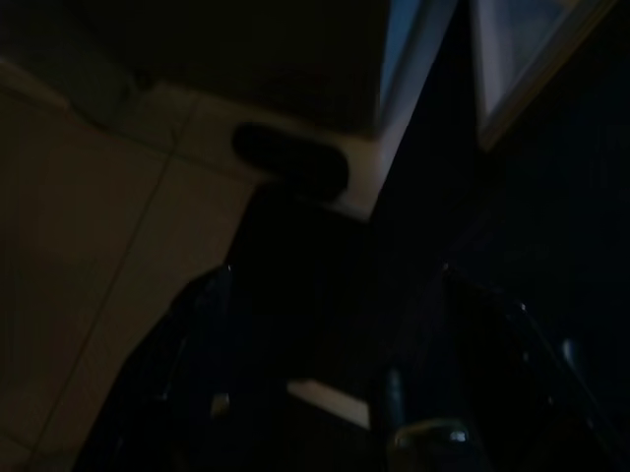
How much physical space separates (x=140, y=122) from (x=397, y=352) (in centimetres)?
63.8

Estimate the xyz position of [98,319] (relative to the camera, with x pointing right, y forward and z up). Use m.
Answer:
(-0.399, 0.728, -0.151)

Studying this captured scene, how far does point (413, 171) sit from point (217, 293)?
0.622 metres

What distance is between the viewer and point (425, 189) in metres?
0.672

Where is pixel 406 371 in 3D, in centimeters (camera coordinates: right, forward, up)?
(13.8, 62.8, -21.2)

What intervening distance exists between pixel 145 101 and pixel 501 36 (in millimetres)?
648

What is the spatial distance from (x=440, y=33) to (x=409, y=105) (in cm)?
15.1

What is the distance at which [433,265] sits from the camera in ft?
2.134

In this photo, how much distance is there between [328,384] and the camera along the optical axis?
2.103 feet

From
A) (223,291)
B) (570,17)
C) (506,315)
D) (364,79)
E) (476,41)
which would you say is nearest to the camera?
(506,315)

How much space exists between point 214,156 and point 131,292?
0.288 m

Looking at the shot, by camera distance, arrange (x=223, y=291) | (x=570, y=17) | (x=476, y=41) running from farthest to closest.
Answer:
(x=476, y=41), (x=570, y=17), (x=223, y=291)

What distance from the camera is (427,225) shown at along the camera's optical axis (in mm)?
662

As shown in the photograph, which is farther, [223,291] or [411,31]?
[411,31]

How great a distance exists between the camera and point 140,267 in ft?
2.386

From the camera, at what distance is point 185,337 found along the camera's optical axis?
0.078 meters

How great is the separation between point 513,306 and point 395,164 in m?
0.623

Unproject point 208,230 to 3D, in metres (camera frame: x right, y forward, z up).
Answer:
(-0.195, 0.715, 0.010)

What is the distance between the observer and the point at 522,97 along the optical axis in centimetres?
49.3

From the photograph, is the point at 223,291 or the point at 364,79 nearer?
the point at 223,291

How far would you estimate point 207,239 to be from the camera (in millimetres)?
712

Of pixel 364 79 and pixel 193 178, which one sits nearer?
pixel 364 79

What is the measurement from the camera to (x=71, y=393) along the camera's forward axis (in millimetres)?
712
